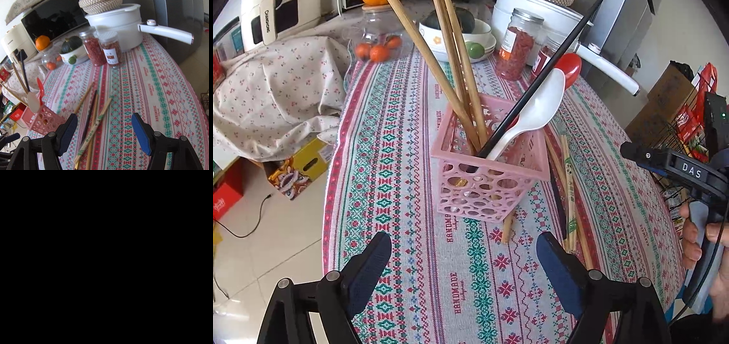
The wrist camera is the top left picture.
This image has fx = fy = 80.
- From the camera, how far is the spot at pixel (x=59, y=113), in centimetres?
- 27.6 centimetres
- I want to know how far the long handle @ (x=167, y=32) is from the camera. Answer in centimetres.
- 23.2 centimetres
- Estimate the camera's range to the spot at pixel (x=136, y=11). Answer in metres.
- 0.244 metres
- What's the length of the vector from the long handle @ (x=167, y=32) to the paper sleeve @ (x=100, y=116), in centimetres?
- 33.5 centimetres
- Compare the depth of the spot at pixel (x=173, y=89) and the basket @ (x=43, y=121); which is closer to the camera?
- The basket @ (x=43, y=121)
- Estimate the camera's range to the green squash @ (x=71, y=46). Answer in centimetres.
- 36.2 centimetres
